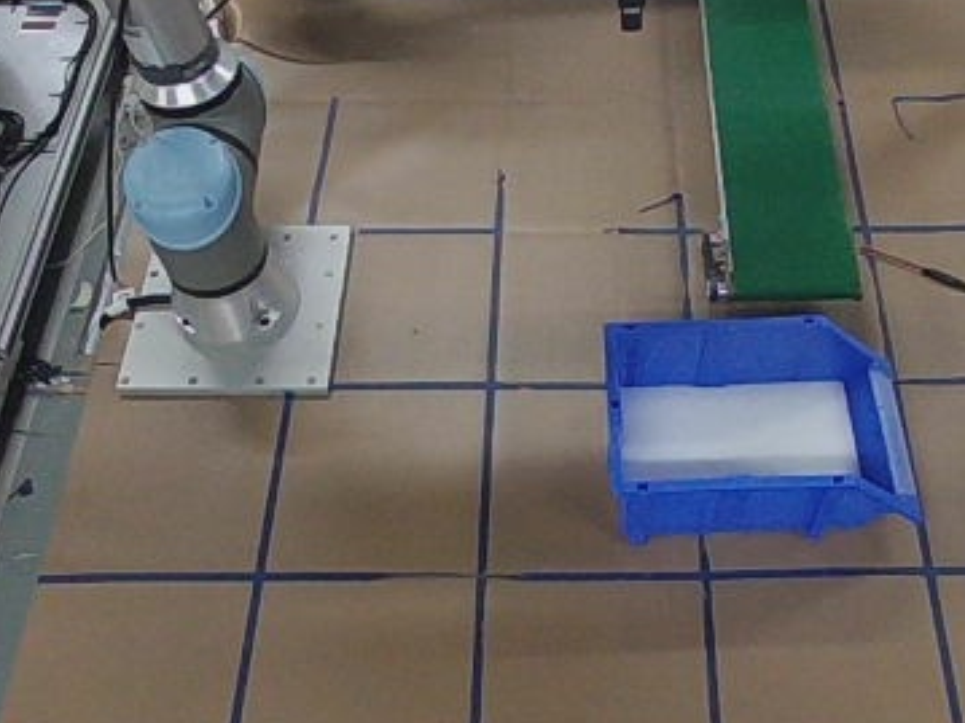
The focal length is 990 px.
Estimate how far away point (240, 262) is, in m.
1.101
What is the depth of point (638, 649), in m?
1.024
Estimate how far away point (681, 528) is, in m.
1.079
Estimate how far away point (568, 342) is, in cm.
121.1
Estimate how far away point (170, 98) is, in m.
1.059
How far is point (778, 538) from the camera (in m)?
1.082
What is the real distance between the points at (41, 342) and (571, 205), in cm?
147.0
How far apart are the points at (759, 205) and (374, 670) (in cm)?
71.1
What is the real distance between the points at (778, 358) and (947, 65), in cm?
64.9
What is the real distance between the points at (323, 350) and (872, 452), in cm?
64.7
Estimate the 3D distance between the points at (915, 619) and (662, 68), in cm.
86.9
